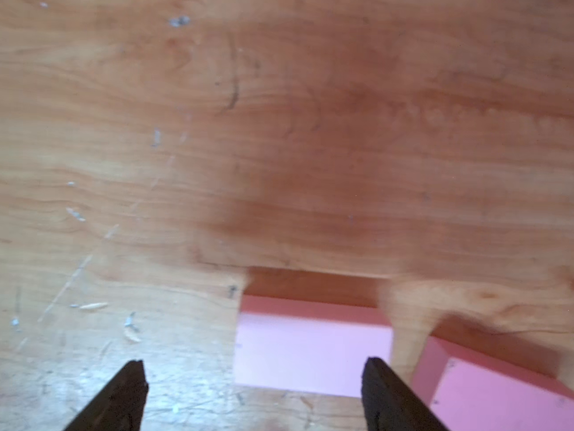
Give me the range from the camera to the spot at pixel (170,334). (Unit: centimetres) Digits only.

13.0

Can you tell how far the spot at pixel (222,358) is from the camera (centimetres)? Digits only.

13.3

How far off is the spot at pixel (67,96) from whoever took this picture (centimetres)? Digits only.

11.5

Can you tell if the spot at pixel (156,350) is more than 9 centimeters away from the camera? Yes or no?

yes

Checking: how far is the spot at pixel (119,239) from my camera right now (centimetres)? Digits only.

12.3

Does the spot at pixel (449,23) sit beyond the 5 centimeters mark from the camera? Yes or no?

yes

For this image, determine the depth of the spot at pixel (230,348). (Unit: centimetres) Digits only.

13.2

